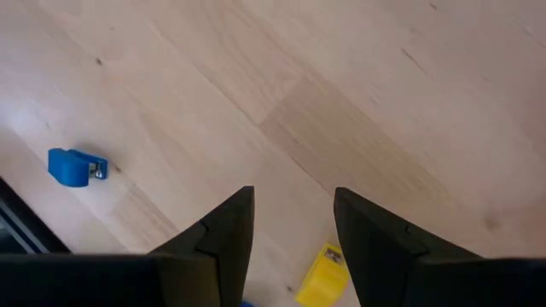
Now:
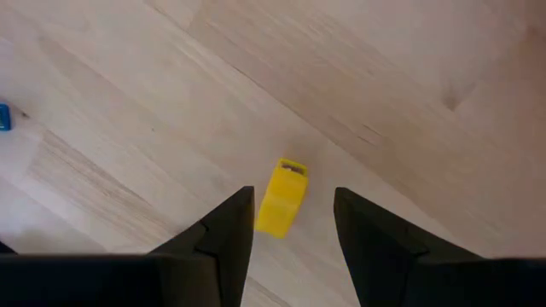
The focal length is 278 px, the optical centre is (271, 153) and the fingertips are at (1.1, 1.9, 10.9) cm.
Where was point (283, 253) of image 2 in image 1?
out of view
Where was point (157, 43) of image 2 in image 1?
[233, 132]
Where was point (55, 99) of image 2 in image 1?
[144, 161]
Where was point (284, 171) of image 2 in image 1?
[327, 260]
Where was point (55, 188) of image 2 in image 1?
[131, 229]
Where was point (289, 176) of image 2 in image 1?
[332, 267]
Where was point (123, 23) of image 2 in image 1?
[209, 113]
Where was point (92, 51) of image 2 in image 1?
[181, 130]
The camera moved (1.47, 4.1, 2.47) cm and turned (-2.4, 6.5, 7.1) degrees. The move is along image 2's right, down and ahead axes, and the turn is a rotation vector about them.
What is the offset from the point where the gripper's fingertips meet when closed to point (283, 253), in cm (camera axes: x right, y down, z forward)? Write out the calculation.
Same point in image 1: out of view, so can't triangulate
Depth by eye ~ 15.8 cm
Right of the camera = (x - centre x) * depth / focal length = (283 - 271) * 15.8 / 278 = 0.7 cm
Down from the camera = (y - centre y) * depth / focal length = (253 - 153) * 15.8 / 278 = 5.7 cm
Offset = (right, down, depth) - fingertips = (0.7, 5.7, 15.8) - (1.1, 1.9, 10.9) = (-0.4, 3.8, 4.9) cm
Between the fingers? no
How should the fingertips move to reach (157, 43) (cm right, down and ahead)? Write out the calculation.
Same point in image 1: (233, 132)
Lens distortion: small
With the camera's turn undone = (233, 132) rotated by (2.4, -6.5, -7.1) degrees = (197, 127)
Disparity in y = 127 - 43 = 84 px
Pixels from centre = 127 - 153 = -26 px
Depth = (focal length * move down - pixels from centre * move ahead) / disparity = (278 * 4.1 - (-26) * 2.47) / 84 = (1139.8 - (-64.22)) / 84 = 1204.02 / 84 = 14.3 cm
Right of the camera = (x - centre x) * depth / focal length = (157 - 271) * 14.3 / 278 = -5.9 cm
Down from the camera = (y - centre y) * depth / focal length = (43 - 153) * 14.3 / 278 = -5.7 cm
Offset = (right, down, depth) - fingertips = (-5.9, -5.7, 14.3) - (1.1, 1.9, 10.9) = (-7.0, -7.6, 3.4) cm
Between the fingers? no
